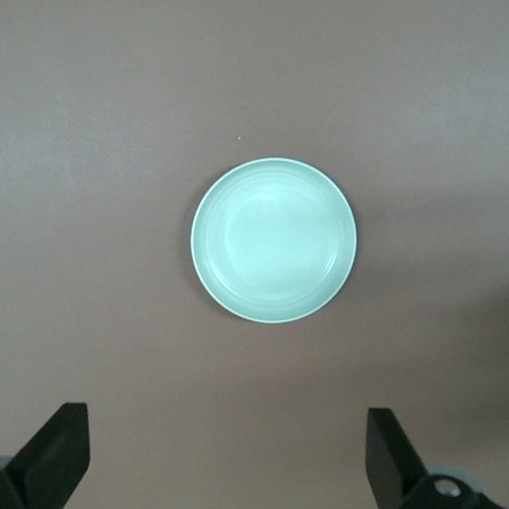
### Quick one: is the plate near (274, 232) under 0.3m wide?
Yep.

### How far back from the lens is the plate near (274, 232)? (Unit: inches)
21.4in.

